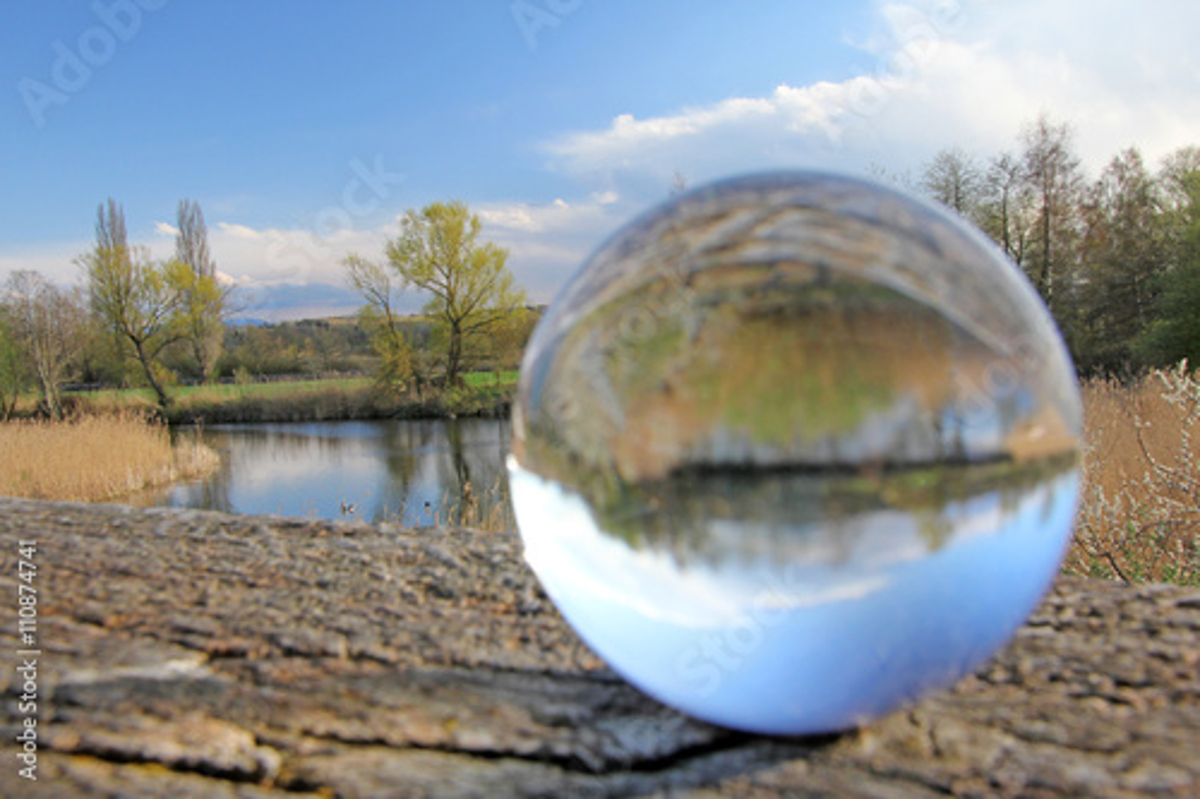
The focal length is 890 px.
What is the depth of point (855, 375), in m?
0.122
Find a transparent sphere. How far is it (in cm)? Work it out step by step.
Location: (798, 452)
Edges: (519, 514), (1076, 389)
Size in pixels = √((1076 - 519)² + (514 - 389)²) = 571 px
Real size ≈ 8.0 cm
Distance = focal length · real size / size in pixels = 890 · 8.0 / 571 = 12.5 cm
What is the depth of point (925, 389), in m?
0.123
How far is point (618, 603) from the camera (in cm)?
12.9
